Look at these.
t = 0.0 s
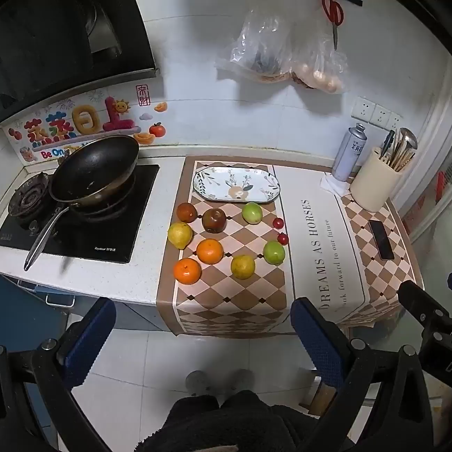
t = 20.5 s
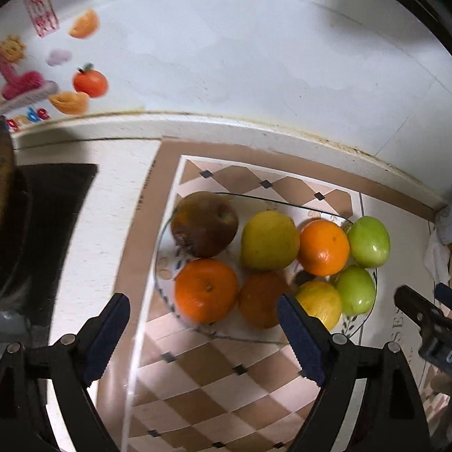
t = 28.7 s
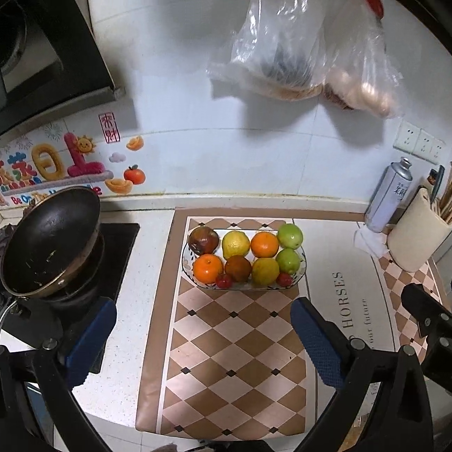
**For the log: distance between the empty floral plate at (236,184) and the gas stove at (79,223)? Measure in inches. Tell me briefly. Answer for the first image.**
Approximately 21 inches.

